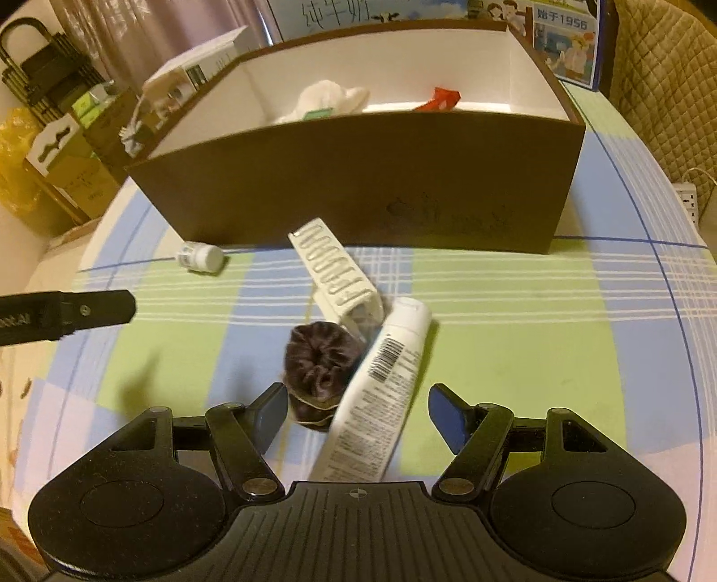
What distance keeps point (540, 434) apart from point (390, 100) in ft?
1.38

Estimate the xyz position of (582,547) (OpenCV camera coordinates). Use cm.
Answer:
(3.7, 3.9, 3.5)

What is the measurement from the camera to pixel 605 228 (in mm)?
229

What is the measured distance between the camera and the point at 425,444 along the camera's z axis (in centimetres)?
18.9

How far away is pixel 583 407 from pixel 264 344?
23.0 centimetres

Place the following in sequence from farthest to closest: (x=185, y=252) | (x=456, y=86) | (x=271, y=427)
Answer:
(x=456, y=86)
(x=185, y=252)
(x=271, y=427)

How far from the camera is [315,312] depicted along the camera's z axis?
25.1 centimetres

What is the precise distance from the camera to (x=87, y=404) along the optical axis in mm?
259

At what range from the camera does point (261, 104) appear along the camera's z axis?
40.0cm

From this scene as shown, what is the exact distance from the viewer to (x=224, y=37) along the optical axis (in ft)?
1.28

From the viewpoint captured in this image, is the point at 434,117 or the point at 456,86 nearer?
the point at 434,117

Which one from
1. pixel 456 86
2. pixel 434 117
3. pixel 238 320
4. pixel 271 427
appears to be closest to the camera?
pixel 271 427

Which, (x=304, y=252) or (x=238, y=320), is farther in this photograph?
(x=238, y=320)

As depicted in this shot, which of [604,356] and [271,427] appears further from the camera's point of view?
[604,356]

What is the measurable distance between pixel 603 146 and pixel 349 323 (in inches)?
14.11

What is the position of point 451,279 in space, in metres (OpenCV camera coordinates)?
(0.069, -0.023, 0.239)

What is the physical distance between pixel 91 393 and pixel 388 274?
0.33 meters

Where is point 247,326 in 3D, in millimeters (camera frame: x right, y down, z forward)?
(-89, 13, 259)

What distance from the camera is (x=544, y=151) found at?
153mm

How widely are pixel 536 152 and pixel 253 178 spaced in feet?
0.61

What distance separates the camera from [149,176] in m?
0.23

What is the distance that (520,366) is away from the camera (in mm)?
197

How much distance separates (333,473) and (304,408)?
4.5 cm
